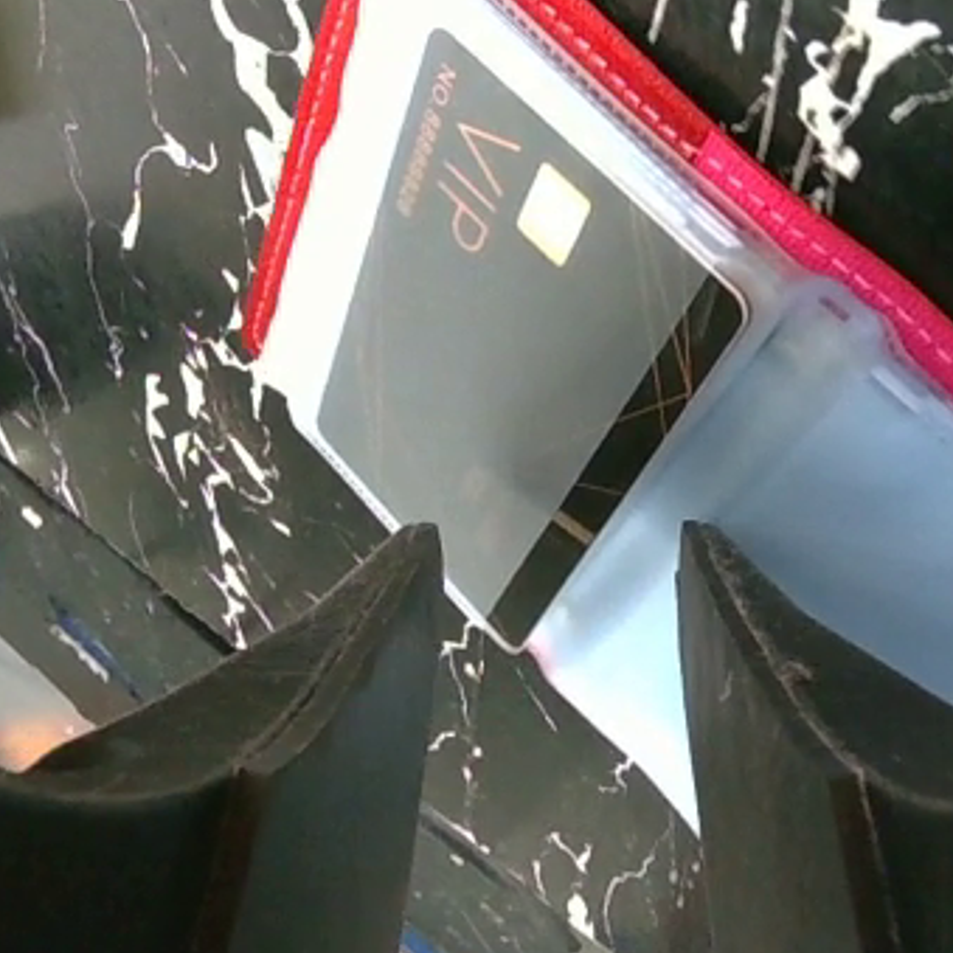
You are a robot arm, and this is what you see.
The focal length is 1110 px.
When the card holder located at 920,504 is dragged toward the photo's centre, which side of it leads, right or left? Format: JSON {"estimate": "left"}
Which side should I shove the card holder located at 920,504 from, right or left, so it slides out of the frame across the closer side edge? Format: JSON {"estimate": "left"}
